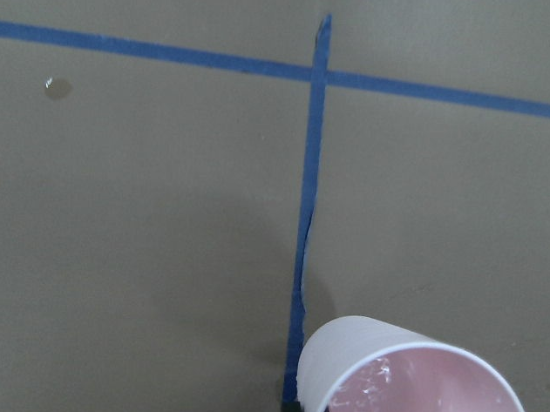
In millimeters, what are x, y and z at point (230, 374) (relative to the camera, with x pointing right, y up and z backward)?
(-26, -99, -239)

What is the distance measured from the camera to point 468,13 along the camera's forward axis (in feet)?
0.913

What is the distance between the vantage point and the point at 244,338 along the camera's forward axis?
241 millimetres

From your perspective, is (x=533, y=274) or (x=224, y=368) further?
(x=533, y=274)

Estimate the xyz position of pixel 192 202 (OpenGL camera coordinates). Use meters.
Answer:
(-0.050, 0.002, -0.244)

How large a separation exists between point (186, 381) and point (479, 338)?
0.187 m

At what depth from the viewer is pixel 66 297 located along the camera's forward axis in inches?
9.06

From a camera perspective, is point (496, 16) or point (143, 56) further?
point (496, 16)

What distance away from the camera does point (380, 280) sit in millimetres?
255

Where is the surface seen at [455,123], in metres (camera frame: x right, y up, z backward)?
(0.120, 0.055, -0.270)

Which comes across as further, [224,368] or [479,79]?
[479,79]

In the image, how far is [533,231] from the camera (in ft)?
0.890

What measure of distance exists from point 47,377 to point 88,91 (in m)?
0.166

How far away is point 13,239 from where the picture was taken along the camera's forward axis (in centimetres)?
22.9

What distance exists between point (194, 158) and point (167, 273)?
7.0 centimetres

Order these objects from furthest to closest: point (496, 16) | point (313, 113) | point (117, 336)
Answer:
point (496, 16) → point (313, 113) → point (117, 336)

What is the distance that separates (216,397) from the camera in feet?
0.776

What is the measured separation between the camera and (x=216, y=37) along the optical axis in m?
0.254

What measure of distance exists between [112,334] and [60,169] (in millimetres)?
100

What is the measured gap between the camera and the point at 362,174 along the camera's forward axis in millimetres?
259

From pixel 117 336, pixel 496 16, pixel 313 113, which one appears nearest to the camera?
pixel 117 336

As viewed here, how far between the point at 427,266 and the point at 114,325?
19.4 cm

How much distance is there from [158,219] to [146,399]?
0.103 m
